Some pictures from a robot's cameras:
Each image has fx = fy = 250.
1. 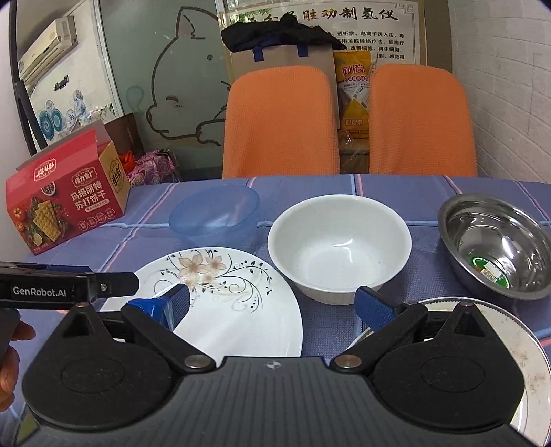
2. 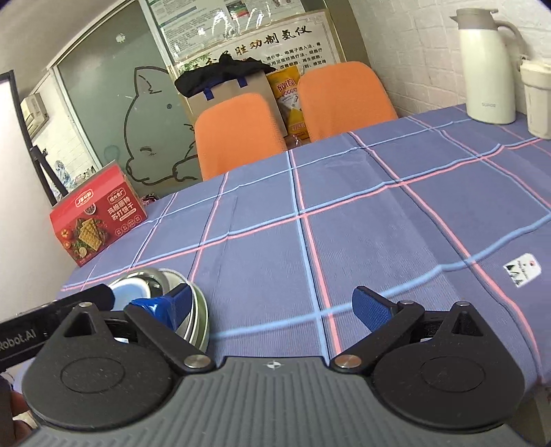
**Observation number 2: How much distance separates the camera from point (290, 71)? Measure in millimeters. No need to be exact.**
1202

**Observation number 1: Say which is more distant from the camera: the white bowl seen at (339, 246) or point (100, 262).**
point (100, 262)

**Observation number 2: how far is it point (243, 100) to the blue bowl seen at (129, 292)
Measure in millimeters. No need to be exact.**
870

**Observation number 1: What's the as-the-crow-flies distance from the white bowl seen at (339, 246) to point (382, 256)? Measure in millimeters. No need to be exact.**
45

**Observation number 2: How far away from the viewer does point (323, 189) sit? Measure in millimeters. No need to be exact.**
383

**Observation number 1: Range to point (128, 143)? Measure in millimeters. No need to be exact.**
1324

